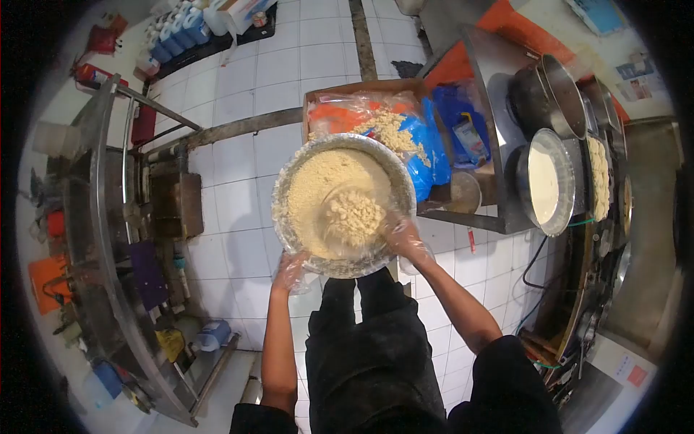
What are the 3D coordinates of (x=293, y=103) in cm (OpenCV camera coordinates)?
(-36.7, -69.7, 118.5)

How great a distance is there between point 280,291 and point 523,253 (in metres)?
1.97

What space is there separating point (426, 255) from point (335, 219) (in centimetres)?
21.4

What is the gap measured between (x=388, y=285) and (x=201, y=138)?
59.93 inches

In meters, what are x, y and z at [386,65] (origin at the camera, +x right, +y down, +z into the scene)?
(0.228, -1.055, 1.253)

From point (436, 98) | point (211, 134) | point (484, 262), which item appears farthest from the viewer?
point (484, 262)

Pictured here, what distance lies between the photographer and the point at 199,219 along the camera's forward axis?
117.8 cm

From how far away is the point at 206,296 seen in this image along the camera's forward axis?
1.23 metres

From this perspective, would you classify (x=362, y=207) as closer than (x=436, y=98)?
Yes

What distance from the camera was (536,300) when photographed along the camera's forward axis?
5.439ft

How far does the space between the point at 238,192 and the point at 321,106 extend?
85.5cm

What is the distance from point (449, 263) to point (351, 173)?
3.784 ft

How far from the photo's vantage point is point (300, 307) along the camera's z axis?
4.430 ft

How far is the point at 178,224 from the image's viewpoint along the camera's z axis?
3.299 feet

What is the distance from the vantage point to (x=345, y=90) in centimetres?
64.3

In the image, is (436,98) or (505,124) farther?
(436,98)

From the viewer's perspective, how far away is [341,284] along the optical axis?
1083 mm

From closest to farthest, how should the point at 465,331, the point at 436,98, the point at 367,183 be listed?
1. the point at 465,331
2. the point at 367,183
3. the point at 436,98

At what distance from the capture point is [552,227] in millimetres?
417

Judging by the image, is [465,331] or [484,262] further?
[484,262]

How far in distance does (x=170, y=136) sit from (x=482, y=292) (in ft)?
8.67

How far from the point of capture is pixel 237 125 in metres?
1.24

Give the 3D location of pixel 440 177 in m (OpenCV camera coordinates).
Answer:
(0.284, -0.135, 0.683)
